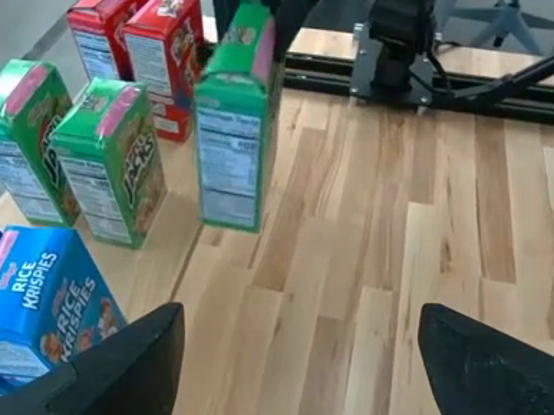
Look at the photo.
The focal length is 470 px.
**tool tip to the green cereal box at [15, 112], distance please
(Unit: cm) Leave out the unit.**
30.8

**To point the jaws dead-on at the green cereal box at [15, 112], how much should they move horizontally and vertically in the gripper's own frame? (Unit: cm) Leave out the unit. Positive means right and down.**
-18.8, -3.2

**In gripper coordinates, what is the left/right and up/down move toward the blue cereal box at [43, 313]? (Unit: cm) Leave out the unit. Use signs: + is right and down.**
-12.5, 5.9

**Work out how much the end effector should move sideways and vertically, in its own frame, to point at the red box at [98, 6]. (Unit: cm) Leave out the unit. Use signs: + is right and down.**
-15.7, -11.4

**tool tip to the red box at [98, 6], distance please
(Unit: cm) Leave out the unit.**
40.3

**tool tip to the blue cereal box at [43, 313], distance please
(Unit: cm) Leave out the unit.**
17.9

